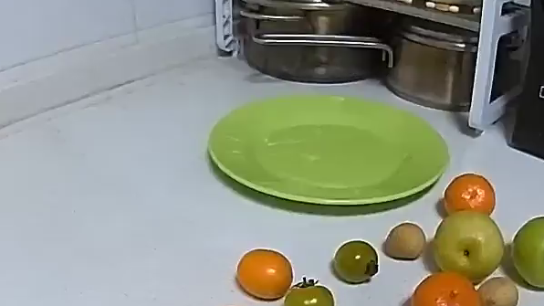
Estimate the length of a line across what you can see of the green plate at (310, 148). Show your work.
True span ≈ 22.1 cm
Edge pixels: (208, 150), (447, 150)
Apparent span = 447 − 208 = 239 px
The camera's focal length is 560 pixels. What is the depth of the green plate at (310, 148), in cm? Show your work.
Distance = focal length × true span / apparent span = 560 × 22.1 / 239 = 51.8 cm
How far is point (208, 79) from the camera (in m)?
0.720
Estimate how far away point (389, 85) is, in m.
0.673
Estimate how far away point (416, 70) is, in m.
0.618
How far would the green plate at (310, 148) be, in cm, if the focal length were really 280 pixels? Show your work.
Distance = focal length × true span / apparent span = 280 × 22.1 / 239 = 25.9 cm
